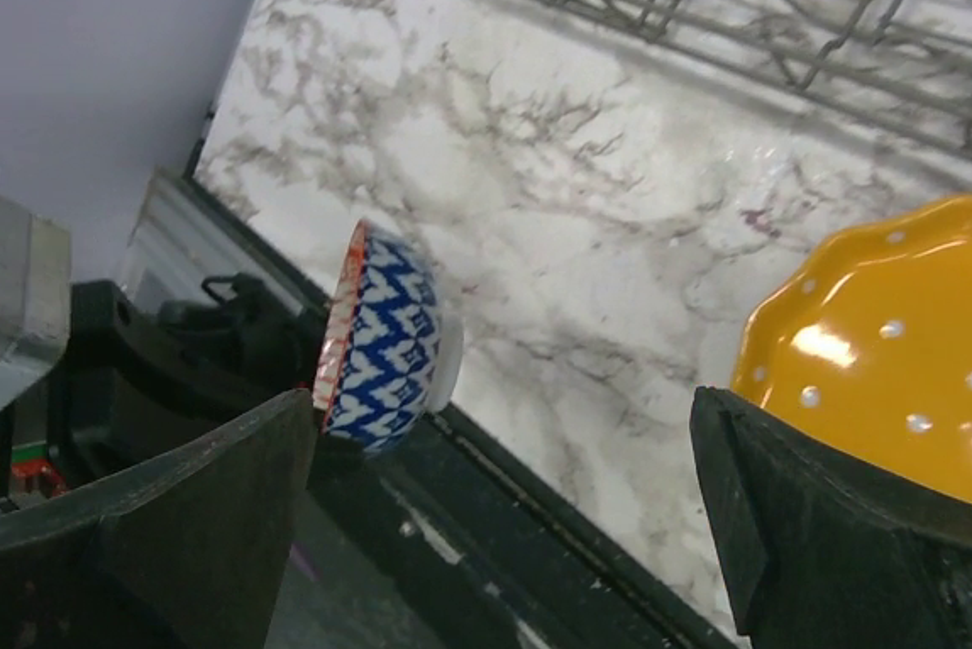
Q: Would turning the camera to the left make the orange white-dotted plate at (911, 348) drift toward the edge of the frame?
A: Yes
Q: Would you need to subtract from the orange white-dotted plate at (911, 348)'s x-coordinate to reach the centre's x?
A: Yes
